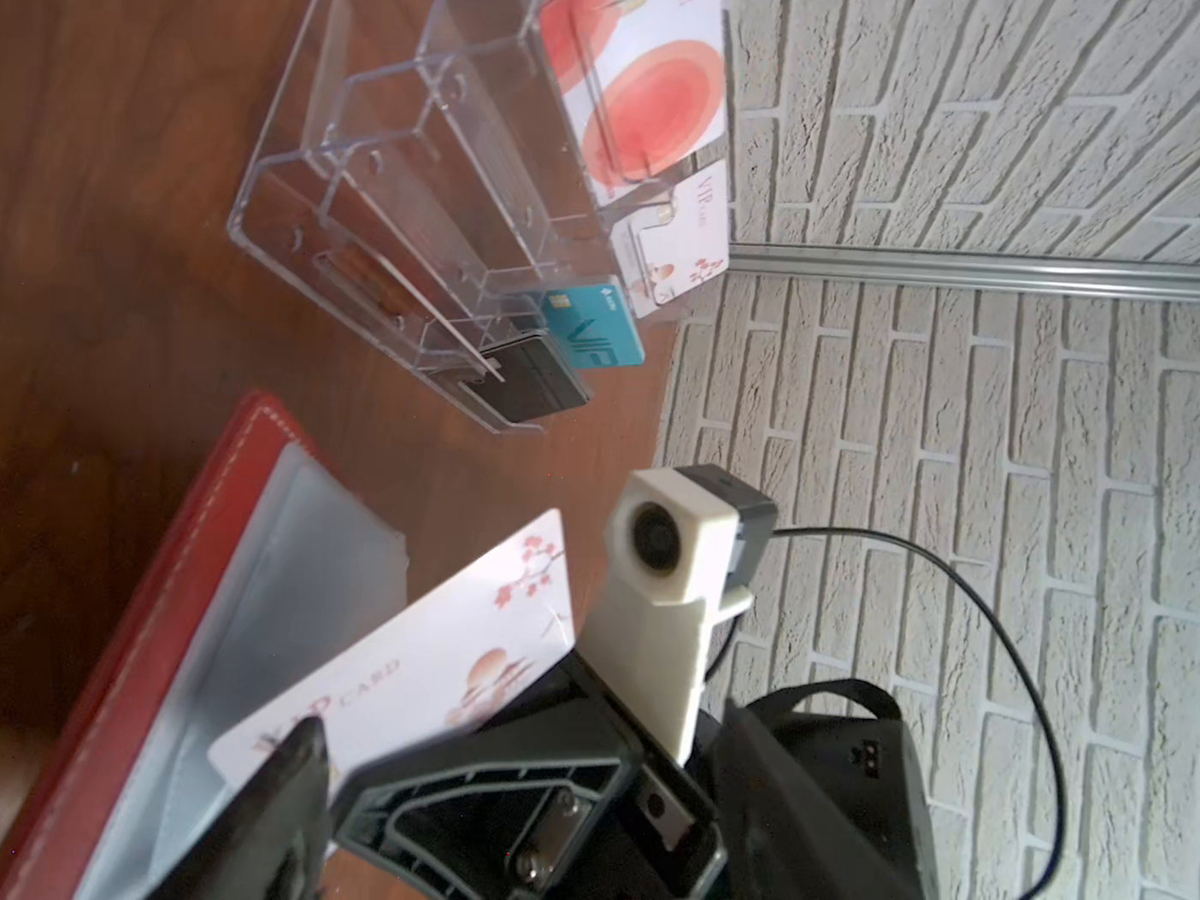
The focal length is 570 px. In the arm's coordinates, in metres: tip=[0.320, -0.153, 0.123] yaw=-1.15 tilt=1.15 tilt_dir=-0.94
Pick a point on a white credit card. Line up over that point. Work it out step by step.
White credit card: pixel (635, 21)
Spot straight below the gripper: (93, 580)
Offset right in the image ~ 0.122 m
Offset up in the image ~ 0.133 m
Image right, in the arm's axes = (cos(yaw), sin(yaw)) = (cos(-1.15), sin(-1.15)) = (0.408, -0.913)
Image up, in the arm's axes = (-sin(yaw), cos(yaw)) = (0.913, 0.408)
Move = offset right * image right + offset up * image up = 0.122 * (0.408, -0.913) + 0.133 * (0.913, 0.408) = (0.171, -0.057) m
Target = tip + move = (0.320, -0.153) + (0.171, -0.057) = (0.491, -0.210) m
Distance to move = sqrt(0.171**2 + (-0.057)**2) = 0.180 m
Already lined up (within 0.02 m)? 0.180 >= 0.02, so no
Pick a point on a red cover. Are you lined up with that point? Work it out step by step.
Red cover: pixel (48, 844)
Spot straight below the gripper: (93, 580)
Offset right in the image ~ -0.033 m
Offset up in the image ~ -0.022 m
Image right, in the arm's axes = (cos(yaw), sin(yaw)) = (cos(-1.15), sin(-1.15)) = (0.408, -0.913)
Image up, in the arm's axes = (-sin(yaw), cos(yaw)) = (0.913, 0.408)
Move = offset right * image right + offset up * image up = -0.033 * (0.408, -0.913) + (-0.022) * (0.913, 0.408) = (-0.034, 0.021) m
Target = tip + move = (0.320, -0.153) + (-0.034, 0.021) = (0.286, -0.132) m
Distance to move = sqrt((-0.034)**2 + 0.021**2) = 0.040 m
Lined up (within 0.02 m)? 0.040 >= 0.02, so no
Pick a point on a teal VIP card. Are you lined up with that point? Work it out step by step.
Teal VIP card: pixel (589, 317)
Spot straight below the gripper: (93, 580)
Offset right in the image ~ 0.188 m
Offset up in the image ~ 0.040 m
Image right, in the arm's axes = (cos(yaw), sin(yaw)) = (cos(-1.15), sin(-1.15)) = (0.408, -0.913)
Image up, in the arm's axes = (-sin(yaw), cos(yaw)) = (0.913, 0.408)
Move = offset right * image right + offset up * image up = 0.188 * (0.408, -0.913) + 0.040 * (0.913, 0.408) = (0.113, -0.155) m
Target = tip + move = (0.320, -0.153) + (0.113, -0.155) = (0.433, -0.308) m
Distance to move = sqrt(0.113**2 + (-0.155)**2) = 0.192 m
Lined up (within 0.02 m)? 0.192 >= 0.02, so no
